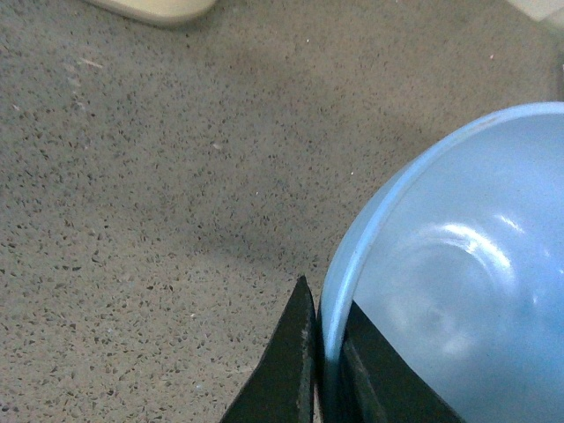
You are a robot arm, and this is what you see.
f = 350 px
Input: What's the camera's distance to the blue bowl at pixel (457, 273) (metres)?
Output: About 0.145 m
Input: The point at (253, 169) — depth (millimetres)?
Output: About 255 mm
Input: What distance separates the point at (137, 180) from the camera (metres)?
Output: About 0.220 m
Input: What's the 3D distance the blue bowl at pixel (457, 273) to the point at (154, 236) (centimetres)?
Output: About 16.6 cm
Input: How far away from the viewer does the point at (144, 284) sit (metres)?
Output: About 0.205 m
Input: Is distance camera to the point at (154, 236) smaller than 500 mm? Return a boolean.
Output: True
